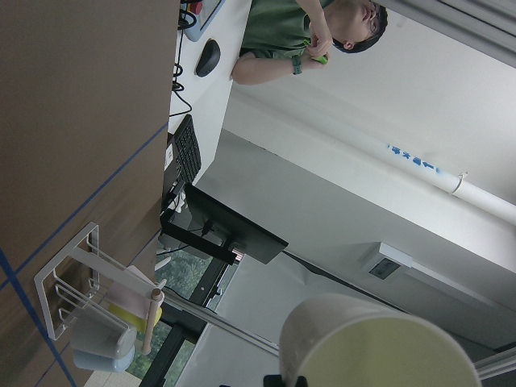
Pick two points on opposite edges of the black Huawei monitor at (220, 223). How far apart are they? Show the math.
Real size ≈ 31.1 cm
Edges: (187, 203), (274, 256)
Apparent size = sqrt((274 - 187)^2 + (256 - 203)^2) = 102 px
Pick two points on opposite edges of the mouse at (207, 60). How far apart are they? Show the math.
Real size ≈ 10.2 cm
Edges: (200, 76), (216, 43)
Apparent size = sqrt((216 - 200)^2 + (76 - 43)^2) = 37 px
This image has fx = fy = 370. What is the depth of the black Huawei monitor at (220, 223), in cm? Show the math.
Distance = focal length * real size / apparent size = 370 * 31.1 / 102 = 112.8 cm
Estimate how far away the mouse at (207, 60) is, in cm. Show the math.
Distance = focal length * real size / apparent size = 370 * 10.2 / 37 = 102.0 cm
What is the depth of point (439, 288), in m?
2.613
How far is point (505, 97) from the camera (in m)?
2.296
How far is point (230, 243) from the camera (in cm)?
124.8
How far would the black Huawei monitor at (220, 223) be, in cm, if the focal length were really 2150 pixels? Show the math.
Distance = focal length * real size / apparent size = 2150 * 31.1 / 102 = 655.5 cm
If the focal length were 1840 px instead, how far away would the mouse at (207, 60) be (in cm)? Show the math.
Distance = focal length * real size / apparent size = 1840 * 10.2 / 37 = 507.2 cm
